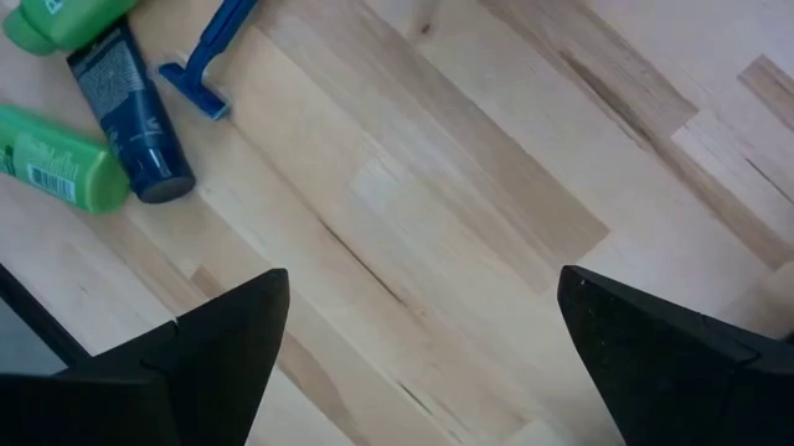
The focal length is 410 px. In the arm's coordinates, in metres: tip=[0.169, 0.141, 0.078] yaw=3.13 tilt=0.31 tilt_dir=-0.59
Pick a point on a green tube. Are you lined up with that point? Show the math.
Green tube: at (57, 161)
Where the gripper would land: (465, 225)
Gap right in the picture ≈ -0.207 m
Gap up in the picture ≈ 0.028 m
Picture right, in the arm's axes = (cos(yaw), sin(yaw)) = (cos(3.13), sin(3.13)) = (-1.000, 0.012)
Picture up, in the arm's axes = (-sin(yaw), cos(yaw)) = (-0.012, -1.000)
Move = gap right · picture right + gap up · picture up = -0.207 · (-1.000, 0.012) + 0.028 · (-0.012, -1.000) = (0.207, -0.030) m
New position = tip + move = (0.169, 0.141) + (0.207, -0.030) = (0.376, 0.111) m
Distance to move = √(0.207² + (-0.030)²) = 0.209 m
Lined up (within 0.02 m)? 0.209 ≥ 0.02, so no
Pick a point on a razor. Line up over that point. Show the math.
Razor: at (205, 62)
Where the gripper would land: (465, 225)
Gap right in the picture ≈ -0.126 m
Gap up in the picture ≈ 0.077 m
Picture right, in the arm's axes = (cos(yaw), sin(yaw)) = (cos(3.13), sin(3.13)) = (-1.000, 0.012)
Picture up, in the arm's axes = (-sin(yaw), cos(yaw)) = (-0.012, -1.000)
Move = gap right · picture right + gap up · picture up = -0.126 · (-1.000, 0.012) + 0.077 · (-0.012, -1.000) = (0.125, -0.079) m
New position = tip + move = (0.169, 0.141) + (0.125, -0.079) = (0.294, 0.062) m
Distance to move = √(0.125² + (-0.079)²) = 0.148 m
Lined up before moving (within 0.02 m)? 0.148 ≥ 0.02, so no
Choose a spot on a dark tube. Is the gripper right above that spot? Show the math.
Dark tube: at (130, 118)
Where the gripper would land: (465, 225)
Gap right in the picture ≈ -0.164 m
Gap up in the picture ≈ 0.050 m
Picture right, in the arm's axes = (cos(yaw), sin(yaw)) = (cos(3.13), sin(3.13)) = (-1.000, 0.012)
Picture up, in the arm's axes = (-sin(yaw), cos(yaw)) = (-0.012, -1.000)
Move = gap right · picture right + gap up · picture up = -0.164 · (-1.000, 0.012) + 0.050 · (-0.012, -1.000) = (0.163, -0.052) m
New position = tip + move = (0.169, 0.141) + (0.163, -0.052) = (0.332, 0.089) m
Distance to move = √(0.163² + (-0.052)²) = 0.171 m
Lined up (within 0.02 m)? 0.171 ≥ 0.02, so no
